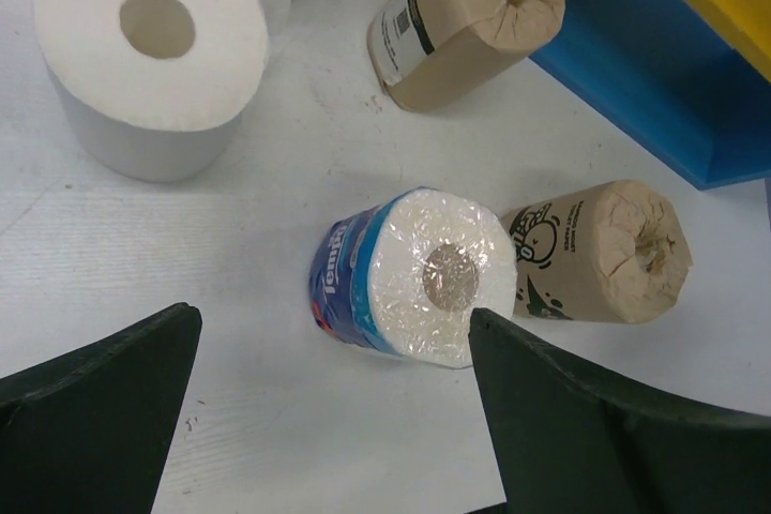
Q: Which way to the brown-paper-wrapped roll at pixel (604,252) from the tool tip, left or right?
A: right
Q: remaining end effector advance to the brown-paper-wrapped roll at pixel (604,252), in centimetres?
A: 12.8
